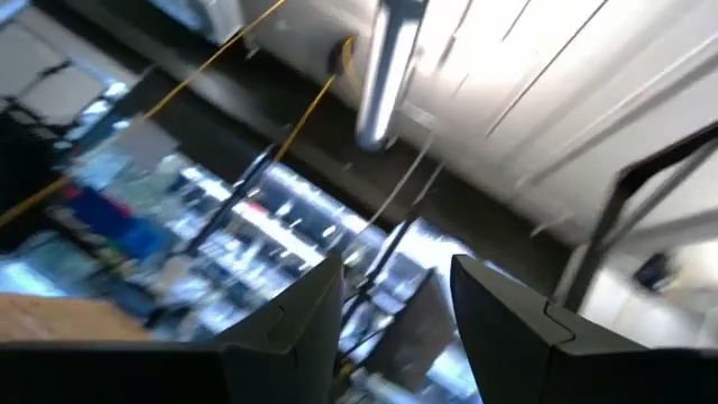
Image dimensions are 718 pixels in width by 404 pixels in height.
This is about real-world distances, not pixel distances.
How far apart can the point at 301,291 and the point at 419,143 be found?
3569 millimetres

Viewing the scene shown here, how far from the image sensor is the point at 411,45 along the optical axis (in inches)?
81.52

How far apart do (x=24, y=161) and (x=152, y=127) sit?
1687 millimetres

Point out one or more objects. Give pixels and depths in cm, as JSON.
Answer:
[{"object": "table", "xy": [67, 319], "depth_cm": 41.5}]

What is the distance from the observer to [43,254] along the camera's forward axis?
242.5 cm

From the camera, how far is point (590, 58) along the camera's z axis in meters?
1.900

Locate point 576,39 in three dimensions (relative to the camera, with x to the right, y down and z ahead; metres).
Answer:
(1.107, -0.857, 1.859)

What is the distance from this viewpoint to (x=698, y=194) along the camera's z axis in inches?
90.64

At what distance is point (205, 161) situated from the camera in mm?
3523

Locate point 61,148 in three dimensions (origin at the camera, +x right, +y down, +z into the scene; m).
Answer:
(-1.708, -0.322, 2.038)

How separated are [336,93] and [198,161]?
153.5 centimetres

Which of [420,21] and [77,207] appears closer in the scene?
[420,21]

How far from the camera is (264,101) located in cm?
367.8

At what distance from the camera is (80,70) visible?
346.4cm

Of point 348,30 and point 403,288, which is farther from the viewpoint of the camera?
point 403,288

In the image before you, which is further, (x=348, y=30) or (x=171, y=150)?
(x=171, y=150)

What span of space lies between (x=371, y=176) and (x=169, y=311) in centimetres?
215.1

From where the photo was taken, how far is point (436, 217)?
357.8 cm
